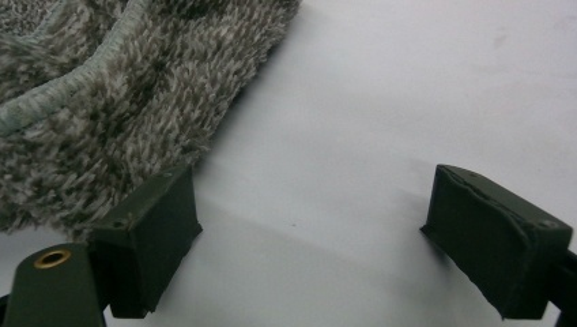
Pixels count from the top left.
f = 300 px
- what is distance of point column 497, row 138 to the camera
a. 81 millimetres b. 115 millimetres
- b. 115 millimetres
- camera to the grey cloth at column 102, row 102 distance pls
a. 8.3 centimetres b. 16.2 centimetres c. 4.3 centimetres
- a. 8.3 centimetres
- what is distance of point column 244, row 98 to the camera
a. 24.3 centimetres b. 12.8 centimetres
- b. 12.8 centimetres
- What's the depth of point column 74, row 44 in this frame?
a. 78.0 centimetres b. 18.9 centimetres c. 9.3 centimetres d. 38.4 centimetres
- c. 9.3 centimetres
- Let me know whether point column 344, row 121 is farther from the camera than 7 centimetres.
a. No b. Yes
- b. Yes
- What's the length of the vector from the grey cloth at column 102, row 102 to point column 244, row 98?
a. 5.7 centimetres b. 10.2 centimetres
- a. 5.7 centimetres
